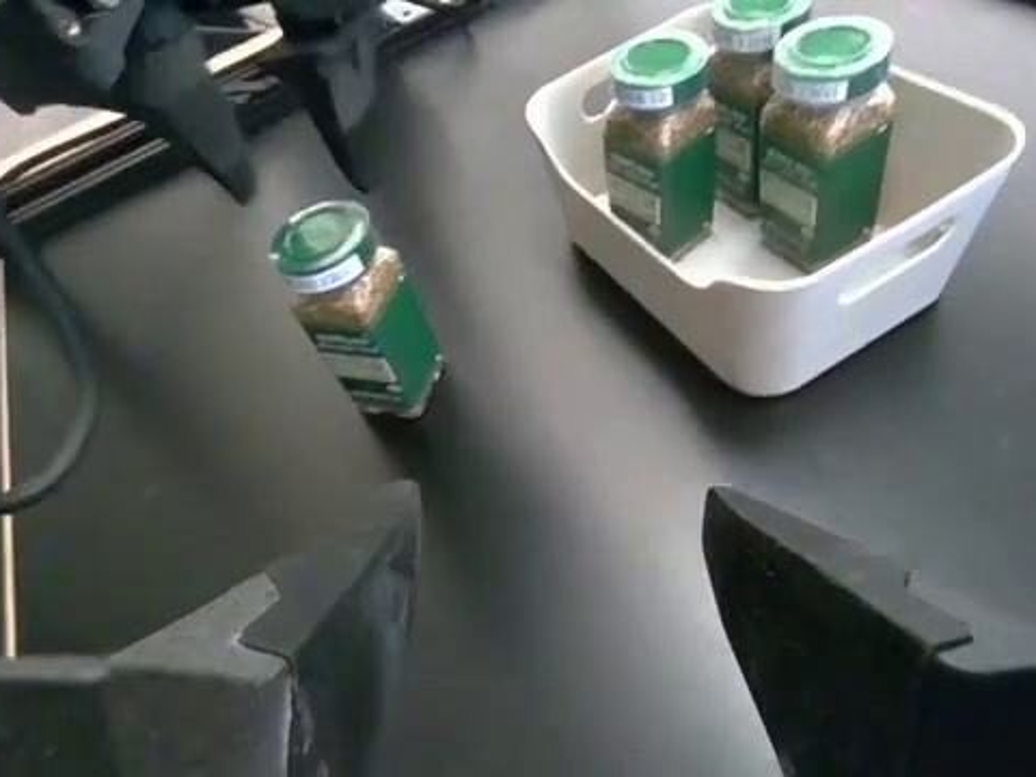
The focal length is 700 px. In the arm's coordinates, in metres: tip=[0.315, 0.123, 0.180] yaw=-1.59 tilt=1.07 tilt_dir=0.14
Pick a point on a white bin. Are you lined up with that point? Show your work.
White bin: pixel (771, 322)
Spot straight below the gripper: (672, 764)
Error right in the picture ≈ 0.066 m
Error up in the picture ≈ 0.142 m
Picture right, in the arm's axes = (cos(yaw), sin(yaw)) = (cos(-1.59), sin(-1.59)) = (-0.019, -1.000)
Picture up, in the arm's axes = (-sin(yaw), cos(yaw)) = (1.000, -0.019)
Move = error right * picture right + error up * picture up = 0.066 * (-0.019, -1.000) + 0.142 * (1.000, -0.019) = (0.141, -0.069) m
New position = tip + move = (0.315, 0.123) + (0.141, -0.069) = (0.456, 0.054) m
Distance to move = sqrt(0.141^2 + (-0.069)^2) = 0.157 m
Lined up (within 0.02 m)? 0.157 >= 0.02, so no
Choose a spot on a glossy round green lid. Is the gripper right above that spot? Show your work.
Glossy round green lid: pixel (832, 57)
Spot straight below the gripper: (672, 764)
Error right in the picture ≈ 0.111 m
Error up in the picture ≈ 0.232 m
Picture right, in the arm's axes = (cos(yaw), sin(yaw)) = (cos(-1.59), sin(-1.59)) = (-0.019, -1.000)
Picture up, in the arm's axes = (-sin(yaw), cos(yaw)) = (1.000, -0.019)
Move = error right * picture right + error up * picture up = 0.111 * (-0.019, -1.000) + 0.232 * (1.000, -0.019) = (0.230, -0.115) m
New position = tip + move = (0.315, 0.123) + (0.230, -0.115) = (0.545, 0.008) m
Distance to move = sqrt(0.230^2 + (-0.115)^2) = 0.257 m
Lined up (within 0.02 m)? 0.257 >= 0.02, so no
